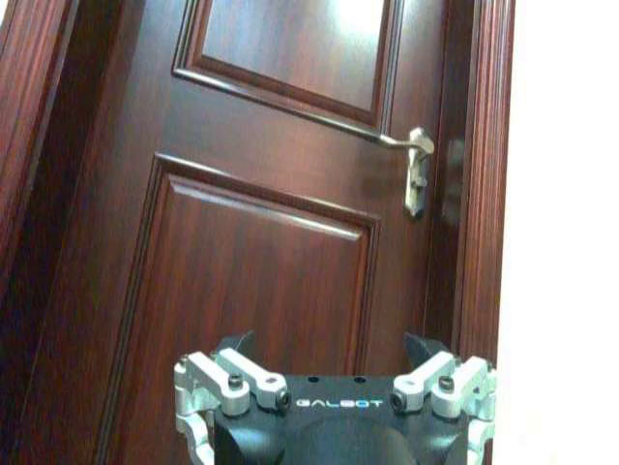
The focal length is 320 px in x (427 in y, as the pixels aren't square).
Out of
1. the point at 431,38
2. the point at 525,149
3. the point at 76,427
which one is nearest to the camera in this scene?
the point at 76,427

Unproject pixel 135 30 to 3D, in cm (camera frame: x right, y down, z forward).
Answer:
(-34.1, -29.4, 59.0)

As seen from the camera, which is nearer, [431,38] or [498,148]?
[498,148]

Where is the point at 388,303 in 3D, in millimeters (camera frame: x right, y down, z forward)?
(141, 96, 620)

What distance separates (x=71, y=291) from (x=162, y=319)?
5.85 inches

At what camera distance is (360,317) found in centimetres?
60.8

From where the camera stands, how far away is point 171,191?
0.570 metres

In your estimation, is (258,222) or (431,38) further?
(431,38)

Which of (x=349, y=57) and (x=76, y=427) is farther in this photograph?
(x=349, y=57)

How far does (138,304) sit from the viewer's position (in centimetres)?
54.0

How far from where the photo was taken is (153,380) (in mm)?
532

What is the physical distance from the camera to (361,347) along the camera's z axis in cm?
60.2

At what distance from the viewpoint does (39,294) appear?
0.486 meters

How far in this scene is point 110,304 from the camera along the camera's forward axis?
0.531 metres

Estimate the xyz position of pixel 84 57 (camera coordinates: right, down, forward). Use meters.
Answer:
(-0.380, -0.222, 0.511)

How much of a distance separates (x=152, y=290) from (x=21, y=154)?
22.8cm

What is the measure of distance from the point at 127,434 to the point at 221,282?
0.774ft

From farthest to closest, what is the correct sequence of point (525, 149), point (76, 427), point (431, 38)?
point (431, 38), point (525, 149), point (76, 427)

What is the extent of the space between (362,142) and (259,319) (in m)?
0.332

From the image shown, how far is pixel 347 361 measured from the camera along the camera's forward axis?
1.956 feet

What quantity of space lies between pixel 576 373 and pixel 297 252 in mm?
521

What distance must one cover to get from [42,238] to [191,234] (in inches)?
8.44

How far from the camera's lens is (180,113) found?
23.13 inches
